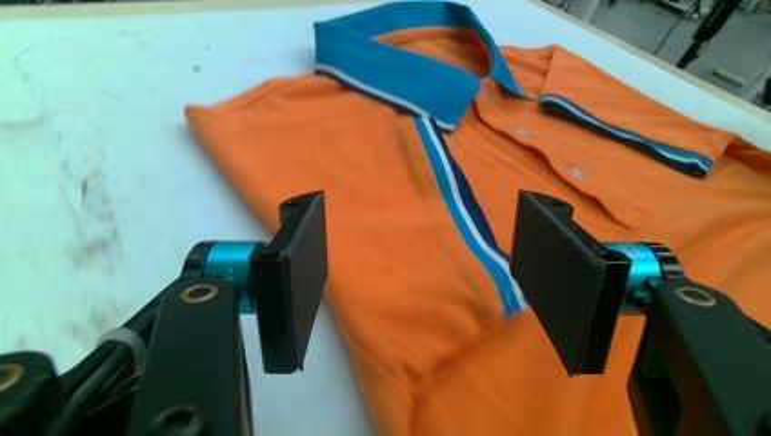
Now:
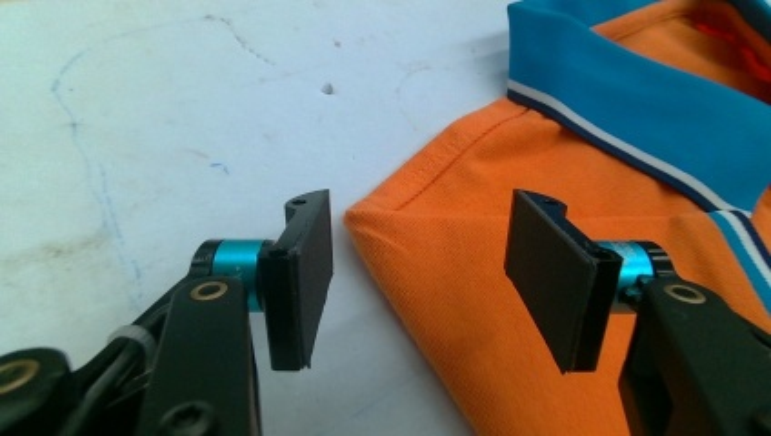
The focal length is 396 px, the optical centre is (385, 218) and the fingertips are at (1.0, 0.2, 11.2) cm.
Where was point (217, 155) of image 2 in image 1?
[116, 92]
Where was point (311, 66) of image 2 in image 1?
[187, 58]
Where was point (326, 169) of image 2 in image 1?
[184, 100]
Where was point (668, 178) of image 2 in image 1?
[399, 106]
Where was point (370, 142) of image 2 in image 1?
[216, 92]
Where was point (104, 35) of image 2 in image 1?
[50, 37]
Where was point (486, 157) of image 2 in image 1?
[287, 96]
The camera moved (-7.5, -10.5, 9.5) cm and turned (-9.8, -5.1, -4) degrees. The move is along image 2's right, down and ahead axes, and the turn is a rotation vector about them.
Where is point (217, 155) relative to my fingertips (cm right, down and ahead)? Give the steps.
In image 1: (116, 92)
Lens distortion: small
Without the rotation = (116, 92) rotated by (9.8, 5.1, 4) degrees = (159, 4)
Shift in y = 4 - 155 = -151 px
Pixels from centre = 4 - 218 = -214 px
Depth = (focal length × move down - pixels from centre × move ahead) / shift = (396 × (-10.5) - (-214) × 9.5) / (-151) = (-4158 - (-2033)) / (-151) = -2125 / (-151) = 14.1 cm
Right of the camera = (x - centre x) × depth / focal length = (217 - 385) × 14.1 / 396 = -6.0 cm
Down from the camera = (y - centre y) × depth / focal length = (155 - 218) × 14.1 / 396 = -2.2 cm
From the fingertips = (right, down, depth) - fingertips = (-6.0, -2.2, 14.1) - (1.0, 0.2, 11.2) = (-7.0, -2.4, 2.9) cm
Between the fingers? no
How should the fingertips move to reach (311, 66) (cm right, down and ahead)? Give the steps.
In image 1: (187, 58)
Lens distortion: small
Without the rotation = (187, 58) rotated by (9.8, 5.1, 4) degrees = (228, -32)
Shift in y = -32 - 66 = -98 px
Pixels from centre = -32 - 218 = -250 px
Depth = (focal length × move down - pixels from centre × move ahead) / shift = (396 × (-10.5) - (-250) × 9.5) / (-98) = (-4158 - (-2375)) / (-98) = -1783 / (-98) = 18.2 cm
Right of the camera = (x - centre x) × depth / focal length = (311 - 385) × 18.2 / 396 = -3.4 cm
Down from the camera = (y - centre y) × depth / focal length = (66 - 218) × 18.2 / 396 = -7.0 cm
From the fingertips = (right, down, depth) - fingertips = (-3.4, -7.0, 18.2) - (1.0, 0.2, 11.2) = (-4.4, -7.2, 7.0) cm
Between the fingers? no
